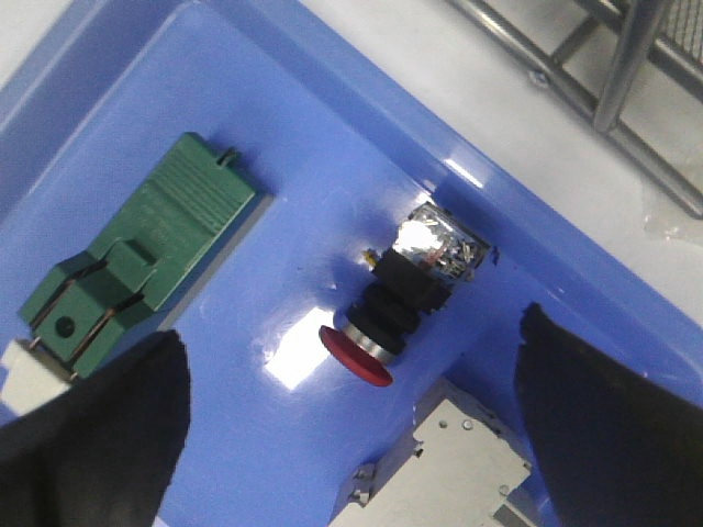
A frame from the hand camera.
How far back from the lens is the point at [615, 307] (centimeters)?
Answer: 21.8
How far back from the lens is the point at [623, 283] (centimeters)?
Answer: 21.5
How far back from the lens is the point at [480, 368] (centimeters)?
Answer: 24.7
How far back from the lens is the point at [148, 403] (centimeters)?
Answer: 9.0
